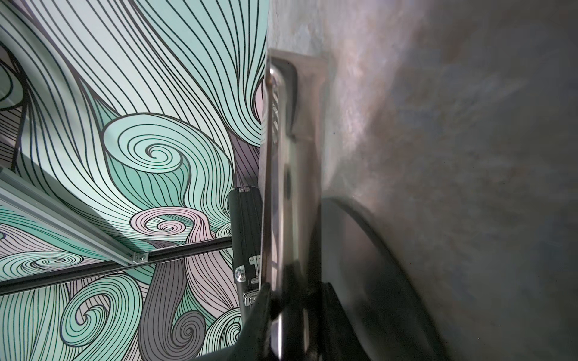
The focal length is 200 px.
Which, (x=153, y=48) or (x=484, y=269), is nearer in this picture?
(x=484, y=269)

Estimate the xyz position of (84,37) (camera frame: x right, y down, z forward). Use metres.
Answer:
(-0.231, -0.144, 0.223)

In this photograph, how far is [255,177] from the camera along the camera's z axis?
480 millimetres

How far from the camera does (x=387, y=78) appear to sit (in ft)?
0.240

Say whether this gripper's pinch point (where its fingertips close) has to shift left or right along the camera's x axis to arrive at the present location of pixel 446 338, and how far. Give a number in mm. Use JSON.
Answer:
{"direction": "right", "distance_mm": 44}

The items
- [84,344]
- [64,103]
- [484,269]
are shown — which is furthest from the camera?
[84,344]

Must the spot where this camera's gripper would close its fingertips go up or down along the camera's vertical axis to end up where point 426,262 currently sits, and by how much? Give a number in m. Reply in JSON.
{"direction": "up", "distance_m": 0.026}

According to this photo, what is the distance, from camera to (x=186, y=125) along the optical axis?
0.334 m

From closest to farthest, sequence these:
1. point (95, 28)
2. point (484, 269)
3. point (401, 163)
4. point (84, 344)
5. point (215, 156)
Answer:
point (484, 269) → point (401, 163) → point (95, 28) → point (215, 156) → point (84, 344)

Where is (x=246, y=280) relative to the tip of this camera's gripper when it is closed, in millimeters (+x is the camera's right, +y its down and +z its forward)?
(-72, 91, 208)

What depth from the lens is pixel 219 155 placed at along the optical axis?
15.88 inches

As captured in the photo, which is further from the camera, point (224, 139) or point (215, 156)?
point (215, 156)

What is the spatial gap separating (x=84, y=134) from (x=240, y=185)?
10.86 inches

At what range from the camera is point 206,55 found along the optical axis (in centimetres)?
26.2

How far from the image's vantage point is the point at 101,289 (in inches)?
23.80

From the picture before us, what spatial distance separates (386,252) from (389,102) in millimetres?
54

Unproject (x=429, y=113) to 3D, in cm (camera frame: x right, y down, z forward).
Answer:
(4.0, -1.8, 5.9)

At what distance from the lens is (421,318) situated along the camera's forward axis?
67 mm

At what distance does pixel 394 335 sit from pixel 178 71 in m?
0.331

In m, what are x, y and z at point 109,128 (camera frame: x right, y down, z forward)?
(-0.281, -0.071, 0.307)

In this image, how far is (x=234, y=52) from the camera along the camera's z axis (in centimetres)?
26.4

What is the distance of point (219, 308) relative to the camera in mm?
648

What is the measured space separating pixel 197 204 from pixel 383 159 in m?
0.528

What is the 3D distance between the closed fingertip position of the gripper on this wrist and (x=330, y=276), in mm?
38

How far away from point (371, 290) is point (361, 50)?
0.315ft

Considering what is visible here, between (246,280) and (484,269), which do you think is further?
(246,280)

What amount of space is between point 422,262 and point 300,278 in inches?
1.75
